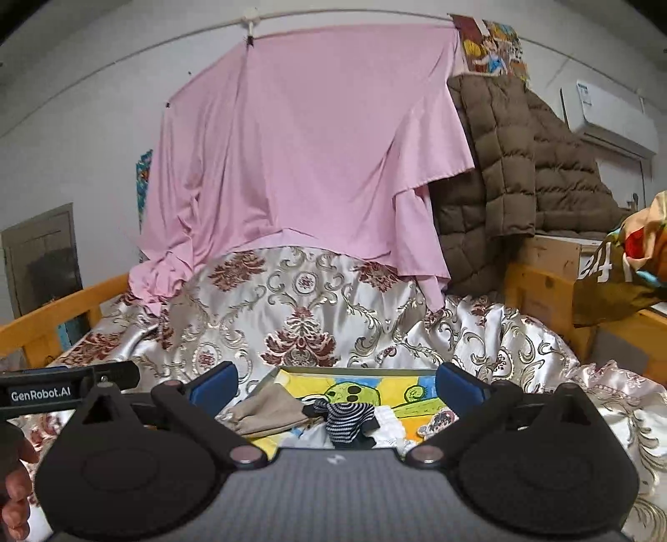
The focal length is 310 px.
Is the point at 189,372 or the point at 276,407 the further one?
the point at 189,372

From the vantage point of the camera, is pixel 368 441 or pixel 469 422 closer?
pixel 469 422

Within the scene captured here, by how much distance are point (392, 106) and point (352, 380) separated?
959mm

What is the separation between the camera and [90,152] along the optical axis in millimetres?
1023

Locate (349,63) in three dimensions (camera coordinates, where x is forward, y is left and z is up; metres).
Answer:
(0.959, -0.042, 0.876)

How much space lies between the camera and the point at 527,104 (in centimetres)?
58.9

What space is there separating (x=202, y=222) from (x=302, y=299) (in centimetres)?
59.6

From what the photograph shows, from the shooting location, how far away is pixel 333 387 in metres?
0.538

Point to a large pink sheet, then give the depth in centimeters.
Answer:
(309,142), 101.4 centimeters

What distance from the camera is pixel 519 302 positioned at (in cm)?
63.0

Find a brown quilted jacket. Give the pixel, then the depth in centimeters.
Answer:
[513, 175], 56.3 centimeters

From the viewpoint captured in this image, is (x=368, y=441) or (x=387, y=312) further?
(x=387, y=312)

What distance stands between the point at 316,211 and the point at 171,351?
25.87 inches

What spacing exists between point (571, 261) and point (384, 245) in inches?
24.30

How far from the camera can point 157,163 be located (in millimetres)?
1004

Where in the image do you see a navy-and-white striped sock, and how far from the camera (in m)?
[348, 419], 0.354 m

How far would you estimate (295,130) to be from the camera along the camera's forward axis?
3.304 ft

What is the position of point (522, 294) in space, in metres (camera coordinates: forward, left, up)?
(0.613, -0.419, -0.009)

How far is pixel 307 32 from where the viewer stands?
935 mm

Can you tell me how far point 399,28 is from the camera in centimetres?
92.0
